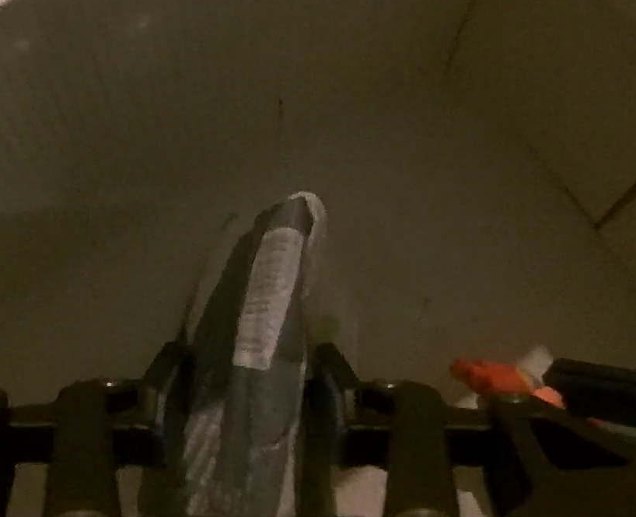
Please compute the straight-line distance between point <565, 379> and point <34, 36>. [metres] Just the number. 0.162
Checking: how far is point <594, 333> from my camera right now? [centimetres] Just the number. 20.5
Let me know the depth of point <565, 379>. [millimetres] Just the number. 153
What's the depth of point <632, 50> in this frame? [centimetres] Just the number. 16.2
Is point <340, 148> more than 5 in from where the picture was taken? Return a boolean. true
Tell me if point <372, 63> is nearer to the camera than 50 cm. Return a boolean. true
